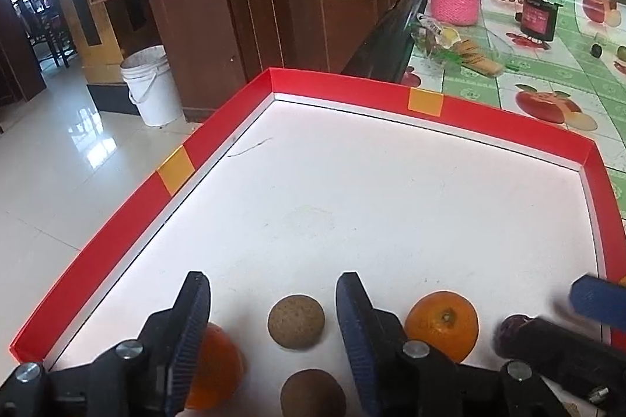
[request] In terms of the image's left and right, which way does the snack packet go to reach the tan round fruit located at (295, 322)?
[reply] left
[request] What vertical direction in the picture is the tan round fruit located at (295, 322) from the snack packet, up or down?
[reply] down
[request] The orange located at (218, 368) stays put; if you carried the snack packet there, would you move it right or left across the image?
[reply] left
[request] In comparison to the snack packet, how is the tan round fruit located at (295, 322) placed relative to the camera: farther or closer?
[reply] closer
